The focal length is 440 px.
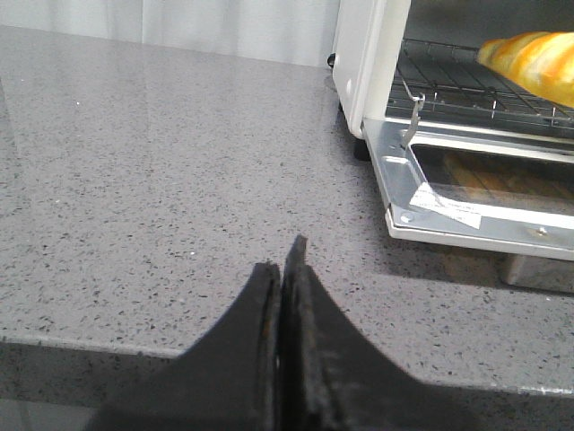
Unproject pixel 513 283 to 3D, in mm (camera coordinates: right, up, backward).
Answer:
(127, -49, -251)

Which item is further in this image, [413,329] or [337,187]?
[337,187]

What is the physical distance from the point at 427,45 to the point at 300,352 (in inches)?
22.22

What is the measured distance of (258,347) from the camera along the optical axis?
0.247ft

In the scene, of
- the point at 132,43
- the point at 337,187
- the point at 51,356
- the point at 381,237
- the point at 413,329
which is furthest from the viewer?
the point at 132,43

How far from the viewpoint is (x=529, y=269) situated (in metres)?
0.243

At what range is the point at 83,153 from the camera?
0.341 metres

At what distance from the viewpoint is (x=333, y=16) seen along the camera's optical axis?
71.9 cm

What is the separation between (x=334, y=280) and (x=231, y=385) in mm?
179

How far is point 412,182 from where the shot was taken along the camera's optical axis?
0.272 metres

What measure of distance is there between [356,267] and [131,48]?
0.600m

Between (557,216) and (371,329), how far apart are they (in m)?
0.141

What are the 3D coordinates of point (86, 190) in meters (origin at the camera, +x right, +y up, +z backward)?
(-0.133, 0.003, -0.292)

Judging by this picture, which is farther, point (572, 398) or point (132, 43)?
point (132, 43)

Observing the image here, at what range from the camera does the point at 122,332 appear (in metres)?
0.190

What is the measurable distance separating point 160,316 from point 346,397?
0.157 meters

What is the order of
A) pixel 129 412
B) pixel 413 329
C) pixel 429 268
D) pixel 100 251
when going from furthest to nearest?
pixel 429 268, pixel 100 251, pixel 413 329, pixel 129 412

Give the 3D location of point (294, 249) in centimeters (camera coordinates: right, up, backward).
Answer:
(0.2, -1.6, -13.3)

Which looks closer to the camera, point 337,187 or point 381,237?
point 381,237

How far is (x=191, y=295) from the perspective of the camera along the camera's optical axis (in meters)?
0.215

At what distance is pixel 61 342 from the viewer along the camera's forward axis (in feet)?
0.597

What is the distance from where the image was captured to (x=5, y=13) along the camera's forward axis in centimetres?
72.2

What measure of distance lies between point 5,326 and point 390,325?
17.0 cm
